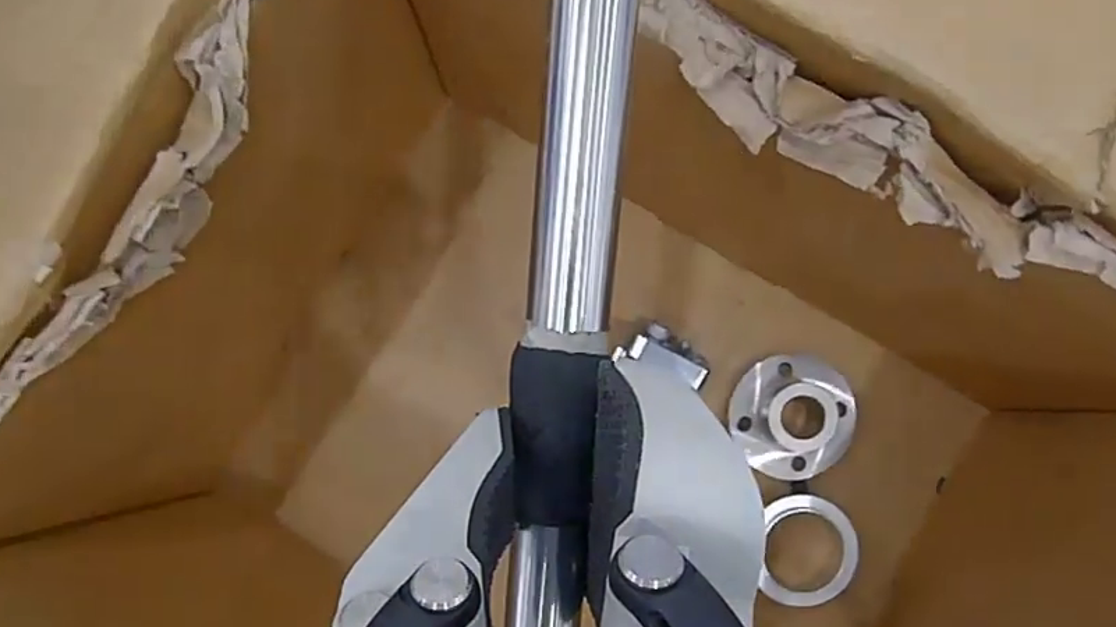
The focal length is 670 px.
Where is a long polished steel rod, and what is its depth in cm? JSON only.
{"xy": [598, 77], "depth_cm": 10.7}
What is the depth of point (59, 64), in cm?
16.6
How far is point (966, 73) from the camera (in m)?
0.15
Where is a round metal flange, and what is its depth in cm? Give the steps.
Location: (796, 415)
Endpoints: (761, 361), (826, 470)
Size in the image = √((826 − 761)² + (470 − 361)²) = 127 px
True size ≈ 5.8 cm
Depth = focal length × true size / size in the image = 670 × 5.8 / 127 = 30.6 cm
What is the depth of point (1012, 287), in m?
0.19
